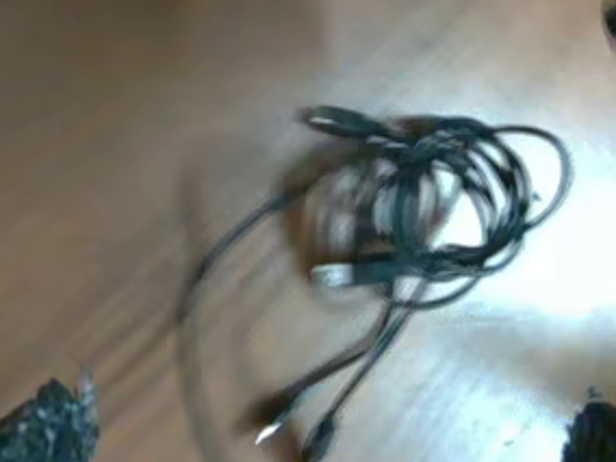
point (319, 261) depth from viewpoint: 33 centimetres
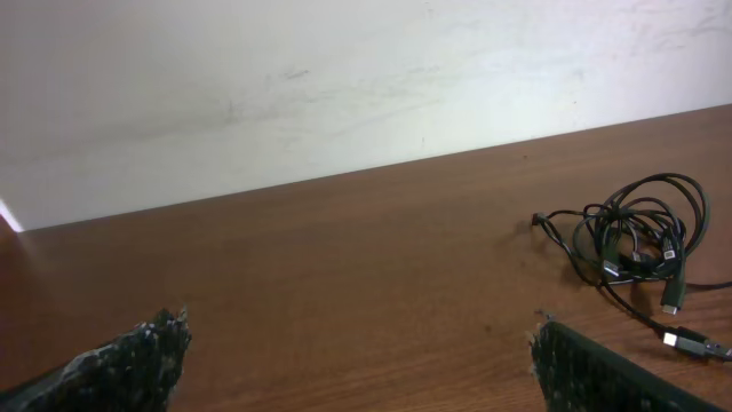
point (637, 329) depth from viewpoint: 29 centimetres
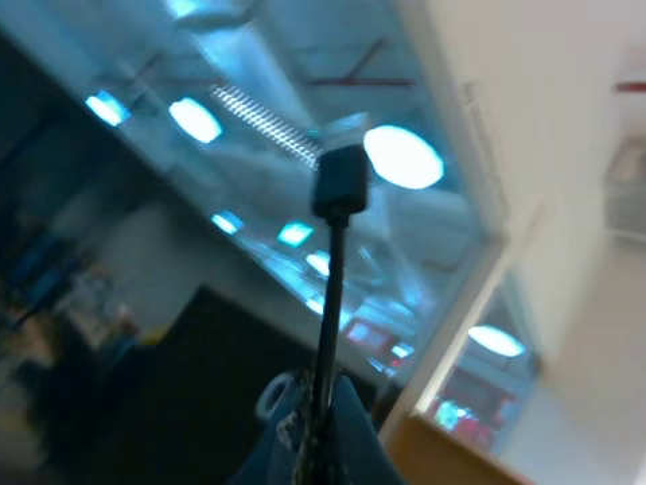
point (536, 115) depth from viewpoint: 116 centimetres
